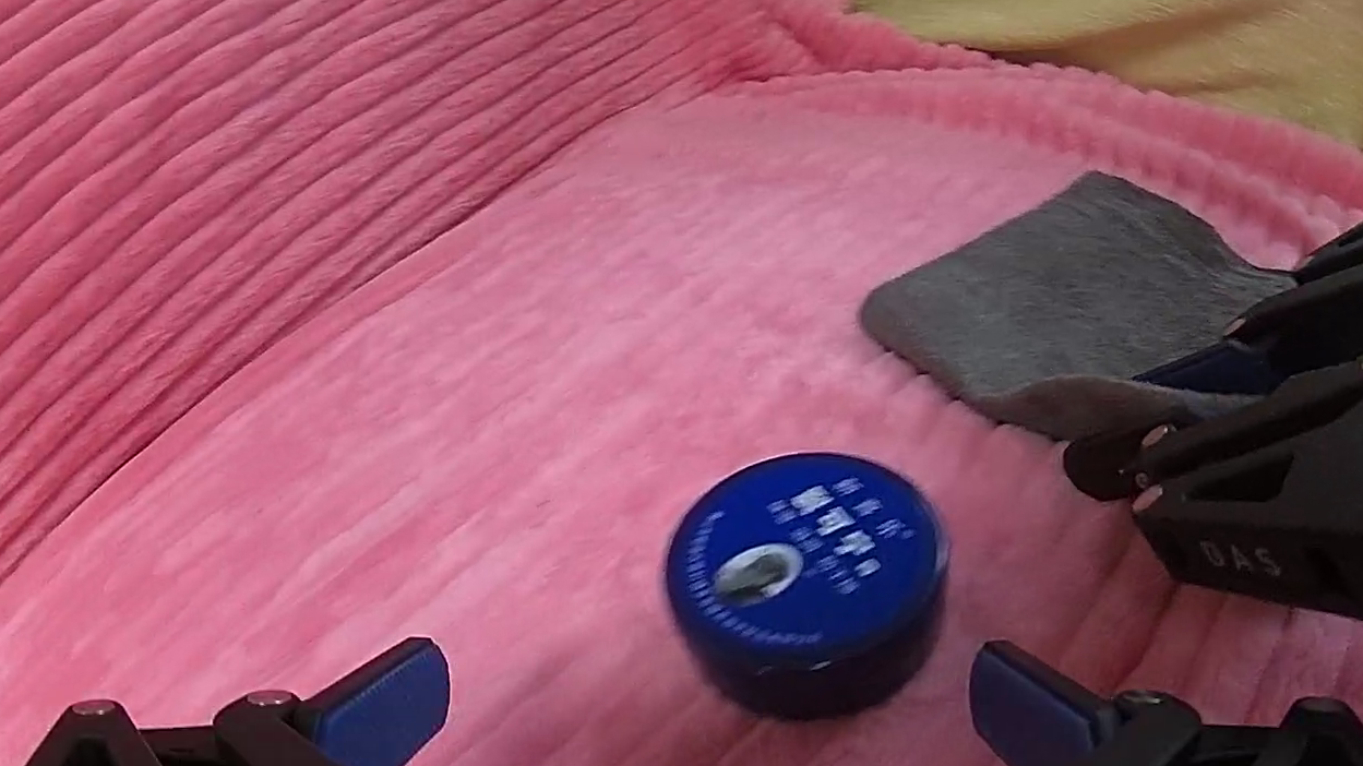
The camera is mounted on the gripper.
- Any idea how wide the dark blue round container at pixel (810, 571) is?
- 0.062 metres
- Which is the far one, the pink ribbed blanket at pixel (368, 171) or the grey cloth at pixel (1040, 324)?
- the pink ribbed blanket
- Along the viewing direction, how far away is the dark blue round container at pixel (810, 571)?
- 0.177 metres
